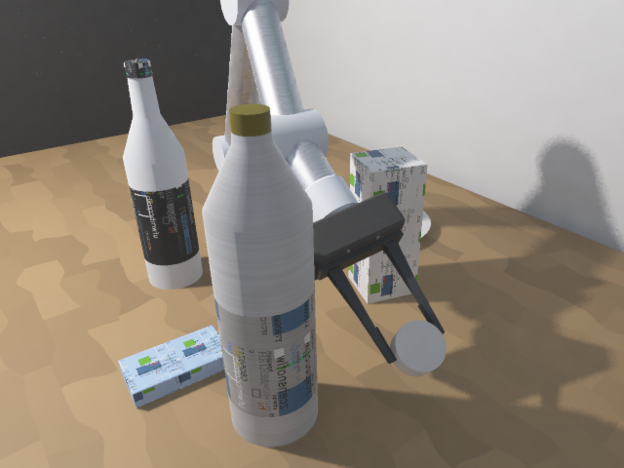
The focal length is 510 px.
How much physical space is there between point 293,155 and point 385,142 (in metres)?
0.686

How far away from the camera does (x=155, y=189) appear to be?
2.112 ft

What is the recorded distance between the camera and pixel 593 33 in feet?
2.394

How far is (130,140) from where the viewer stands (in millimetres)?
632

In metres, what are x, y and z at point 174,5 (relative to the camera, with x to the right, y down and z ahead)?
(-0.349, -0.580, 1.297)

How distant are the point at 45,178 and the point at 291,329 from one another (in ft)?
2.893

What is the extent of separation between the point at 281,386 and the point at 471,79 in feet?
2.349

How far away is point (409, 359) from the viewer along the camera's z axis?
1.483 ft

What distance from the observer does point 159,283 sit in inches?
28.14

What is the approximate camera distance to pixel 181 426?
0.508m

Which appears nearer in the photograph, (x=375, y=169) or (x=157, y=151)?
(x=375, y=169)

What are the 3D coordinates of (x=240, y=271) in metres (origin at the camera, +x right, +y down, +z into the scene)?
(-0.055, 0.029, 0.389)

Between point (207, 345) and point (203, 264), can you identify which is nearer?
point (207, 345)

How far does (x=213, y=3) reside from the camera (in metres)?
1.351

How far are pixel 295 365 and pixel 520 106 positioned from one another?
0.653m

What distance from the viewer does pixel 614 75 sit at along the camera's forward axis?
0.722 m

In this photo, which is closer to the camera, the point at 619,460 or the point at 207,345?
the point at 619,460
